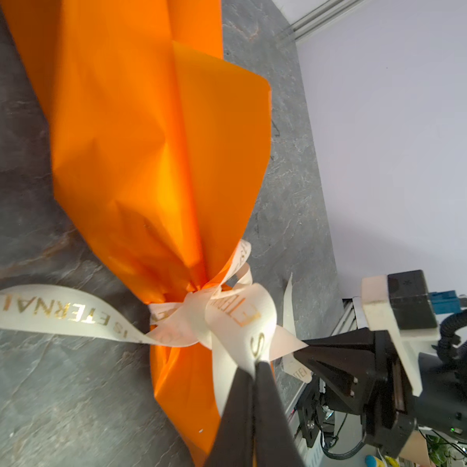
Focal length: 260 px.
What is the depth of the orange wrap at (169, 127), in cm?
13.9
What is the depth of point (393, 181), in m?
0.659
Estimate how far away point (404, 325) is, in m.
0.194
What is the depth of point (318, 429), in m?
0.431
